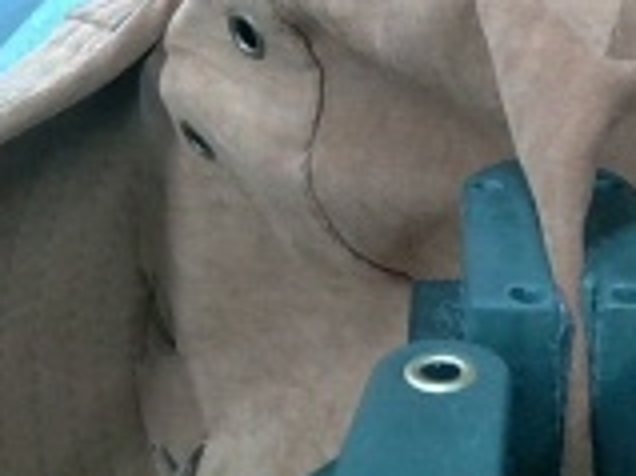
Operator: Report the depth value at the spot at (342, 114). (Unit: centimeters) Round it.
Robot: around 14 centimeters
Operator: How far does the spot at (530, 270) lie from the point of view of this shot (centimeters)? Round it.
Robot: around 9 centimeters
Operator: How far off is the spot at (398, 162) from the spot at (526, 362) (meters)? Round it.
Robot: around 0.06 meters
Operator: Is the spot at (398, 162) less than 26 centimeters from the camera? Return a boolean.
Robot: true
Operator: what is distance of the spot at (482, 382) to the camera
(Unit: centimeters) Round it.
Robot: around 7 centimeters
